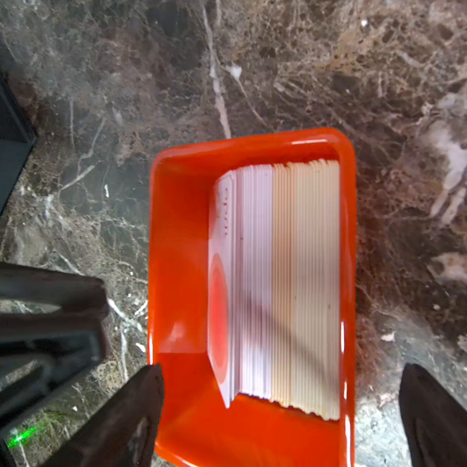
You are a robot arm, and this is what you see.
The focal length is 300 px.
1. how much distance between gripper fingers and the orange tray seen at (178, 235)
About 0.081 metres.
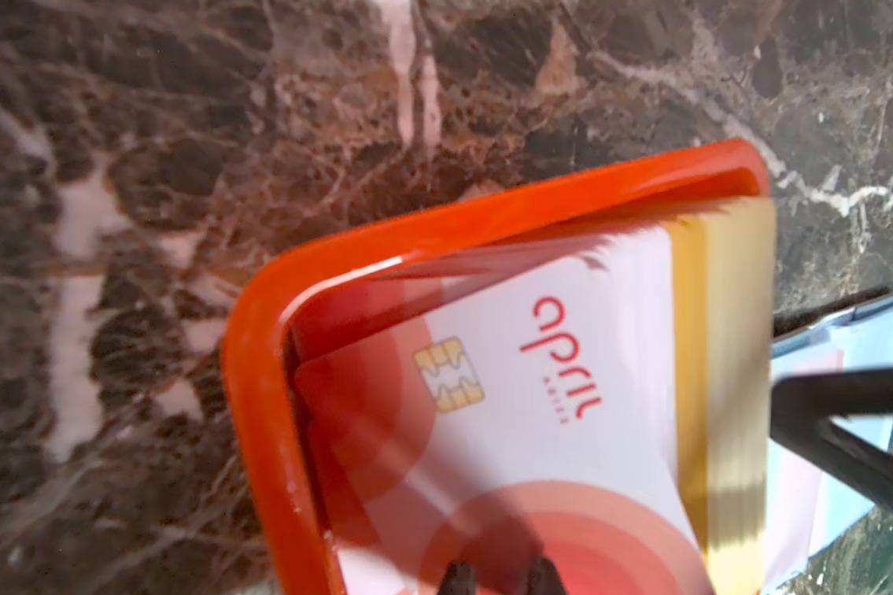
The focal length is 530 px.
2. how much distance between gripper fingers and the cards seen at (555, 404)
About 0.037 metres.
